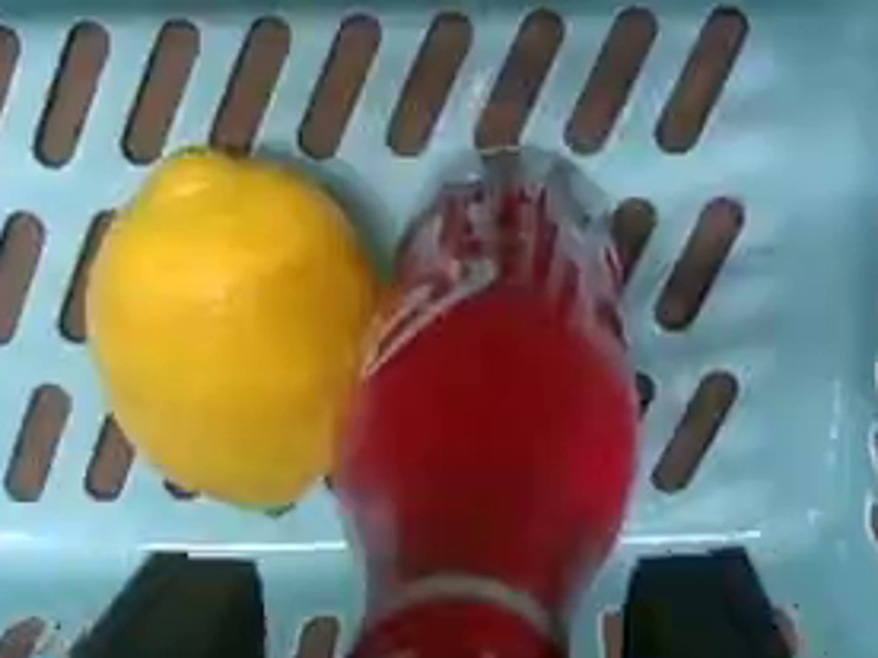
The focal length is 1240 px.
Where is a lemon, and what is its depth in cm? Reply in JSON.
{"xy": [227, 329], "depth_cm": 25.8}
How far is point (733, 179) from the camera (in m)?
0.30
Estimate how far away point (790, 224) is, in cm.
30.5
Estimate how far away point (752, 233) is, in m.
0.31
